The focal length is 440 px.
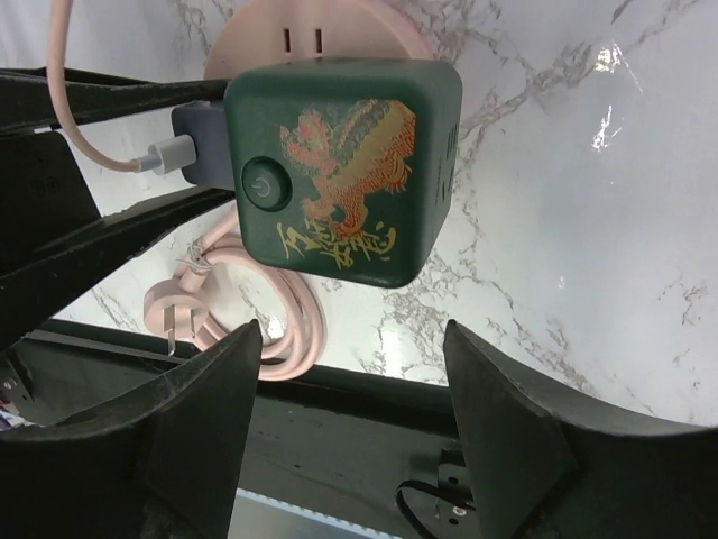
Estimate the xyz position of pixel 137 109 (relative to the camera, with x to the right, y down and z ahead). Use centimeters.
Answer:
(-7.4, -5.4, 14.7)

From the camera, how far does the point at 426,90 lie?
10.0 cm

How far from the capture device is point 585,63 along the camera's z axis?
0.505 ft

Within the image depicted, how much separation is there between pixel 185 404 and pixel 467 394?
72 millimetres

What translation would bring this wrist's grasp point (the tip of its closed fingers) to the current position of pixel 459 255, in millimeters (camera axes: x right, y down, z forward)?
(50, -28, 57)

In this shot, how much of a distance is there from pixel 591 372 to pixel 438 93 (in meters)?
0.167

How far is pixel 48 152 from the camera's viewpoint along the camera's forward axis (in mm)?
170

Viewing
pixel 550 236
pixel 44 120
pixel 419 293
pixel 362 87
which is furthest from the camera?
pixel 419 293

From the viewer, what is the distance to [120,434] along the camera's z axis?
61 mm

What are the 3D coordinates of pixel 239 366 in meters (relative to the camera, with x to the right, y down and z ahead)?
(-0.032, 0.026, 0.119)

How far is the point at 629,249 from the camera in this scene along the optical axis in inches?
6.98

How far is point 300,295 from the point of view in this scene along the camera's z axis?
0.253 meters

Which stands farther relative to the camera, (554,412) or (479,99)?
(479,99)

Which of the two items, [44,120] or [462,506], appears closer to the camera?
[44,120]

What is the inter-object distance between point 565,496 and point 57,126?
167mm

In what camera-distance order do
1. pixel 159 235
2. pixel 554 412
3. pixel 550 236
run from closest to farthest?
pixel 554 412
pixel 159 235
pixel 550 236

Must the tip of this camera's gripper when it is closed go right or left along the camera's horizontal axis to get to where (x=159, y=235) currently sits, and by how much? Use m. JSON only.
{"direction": "left", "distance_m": 0.070}

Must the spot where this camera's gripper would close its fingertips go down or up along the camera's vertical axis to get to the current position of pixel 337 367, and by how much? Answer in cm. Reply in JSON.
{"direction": "down", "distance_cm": 4.0}

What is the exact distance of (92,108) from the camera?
0.138 m

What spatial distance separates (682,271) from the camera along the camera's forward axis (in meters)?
0.174

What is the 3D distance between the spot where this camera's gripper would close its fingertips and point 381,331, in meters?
0.098

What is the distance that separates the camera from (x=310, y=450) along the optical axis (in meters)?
0.316

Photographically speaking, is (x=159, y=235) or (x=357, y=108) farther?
(x=159, y=235)

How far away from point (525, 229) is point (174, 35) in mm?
186

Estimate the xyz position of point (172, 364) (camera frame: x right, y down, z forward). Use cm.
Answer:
(-14.4, 7.3, 34.0)

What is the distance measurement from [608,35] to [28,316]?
211 mm
